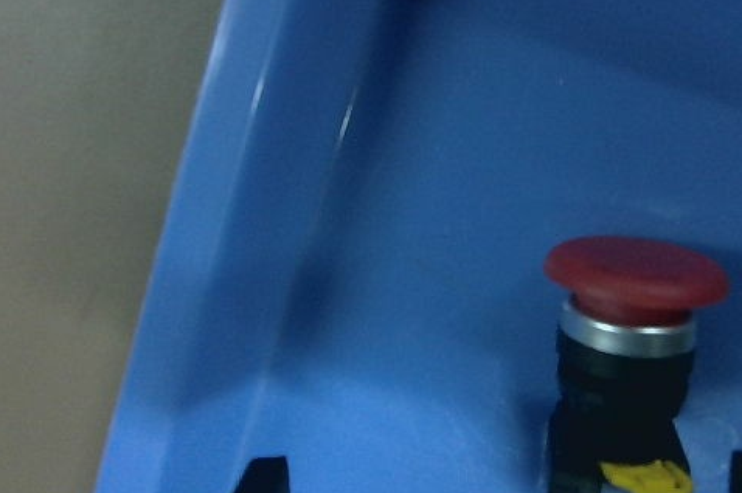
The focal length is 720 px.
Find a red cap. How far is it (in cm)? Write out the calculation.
Position in the image: (624, 279)
Edges: (550, 276), (727, 288)
Size in pixels = sqrt((727 - 550)^2 + (288 - 276)^2) = 177 px
Real size: about 3.6 cm
Depth = focal length * real size / size in pixels = 720 * 3.6 / 177 = 14.6 cm
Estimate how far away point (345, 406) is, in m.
0.19
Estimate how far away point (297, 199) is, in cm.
17.7
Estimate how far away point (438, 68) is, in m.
0.17
